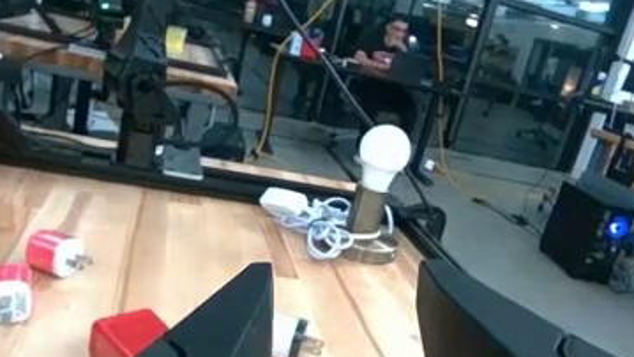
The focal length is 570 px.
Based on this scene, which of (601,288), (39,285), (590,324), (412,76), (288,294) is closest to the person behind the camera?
(39,285)

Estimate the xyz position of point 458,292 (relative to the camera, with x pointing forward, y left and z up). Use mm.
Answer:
(91, -22, -18)

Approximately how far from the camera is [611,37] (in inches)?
176.53

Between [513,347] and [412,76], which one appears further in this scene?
[412,76]

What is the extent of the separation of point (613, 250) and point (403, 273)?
113.86 inches

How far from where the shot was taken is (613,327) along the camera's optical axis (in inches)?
101.78

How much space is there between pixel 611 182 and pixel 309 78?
2068mm

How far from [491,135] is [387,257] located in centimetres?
413.0

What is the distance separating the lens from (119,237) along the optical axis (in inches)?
22.67

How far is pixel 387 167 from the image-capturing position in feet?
2.117

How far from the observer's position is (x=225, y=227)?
0.668 metres

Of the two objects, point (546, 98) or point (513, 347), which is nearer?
point (513, 347)

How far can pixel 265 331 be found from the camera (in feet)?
0.296

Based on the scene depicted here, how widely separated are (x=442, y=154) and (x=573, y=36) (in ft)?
4.362

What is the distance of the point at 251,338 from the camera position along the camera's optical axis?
79mm

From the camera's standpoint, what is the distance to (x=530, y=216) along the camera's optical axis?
401.1 cm

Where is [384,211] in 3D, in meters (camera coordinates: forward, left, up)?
(0.684, -0.079, -0.039)

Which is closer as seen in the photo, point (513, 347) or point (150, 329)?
point (513, 347)

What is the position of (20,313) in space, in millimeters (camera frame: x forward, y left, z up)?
(396, 209, -95)

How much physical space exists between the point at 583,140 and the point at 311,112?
2189mm

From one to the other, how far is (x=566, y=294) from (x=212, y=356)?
3.096m

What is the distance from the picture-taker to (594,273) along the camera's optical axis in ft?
10.306

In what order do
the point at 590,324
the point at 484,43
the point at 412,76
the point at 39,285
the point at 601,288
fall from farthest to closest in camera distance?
the point at 484,43
the point at 412,76
the point at 601,288
the point at 590,324
the point at 39,285
